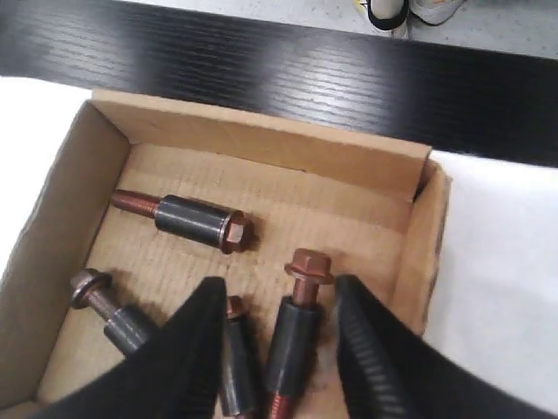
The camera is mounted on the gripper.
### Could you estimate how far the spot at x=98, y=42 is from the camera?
Estimated at 26.4 cm.

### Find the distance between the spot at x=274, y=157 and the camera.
About 20.3 cm from the camera.

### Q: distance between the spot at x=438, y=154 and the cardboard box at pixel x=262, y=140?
Around 8.3 cm, point to point.

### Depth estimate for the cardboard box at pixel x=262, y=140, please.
19.0 cm from the camera.

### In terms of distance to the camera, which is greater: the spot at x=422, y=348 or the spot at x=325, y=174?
It would be the spot at x=325, y=174.

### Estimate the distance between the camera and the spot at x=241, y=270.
Somewhere near 20.2 cm.

